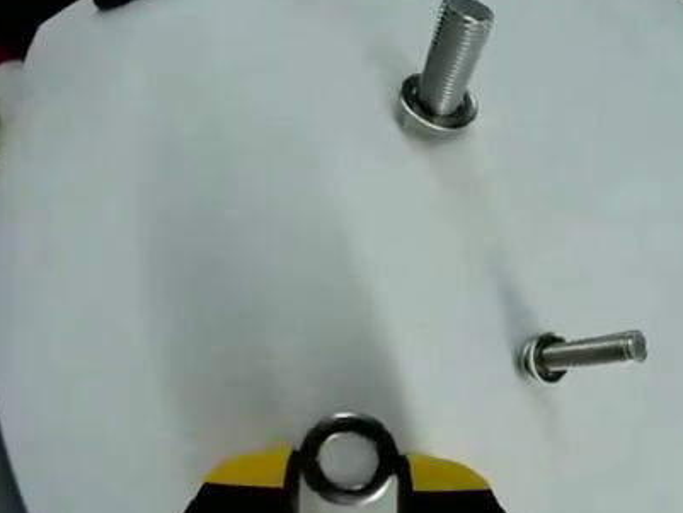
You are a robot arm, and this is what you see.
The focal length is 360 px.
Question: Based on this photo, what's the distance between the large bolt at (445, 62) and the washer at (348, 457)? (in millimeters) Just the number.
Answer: 146

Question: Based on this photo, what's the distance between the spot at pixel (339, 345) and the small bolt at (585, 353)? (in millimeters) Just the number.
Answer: 83

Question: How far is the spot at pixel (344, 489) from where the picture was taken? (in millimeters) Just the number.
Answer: 107

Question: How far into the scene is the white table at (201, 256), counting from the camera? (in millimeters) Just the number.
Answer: 135

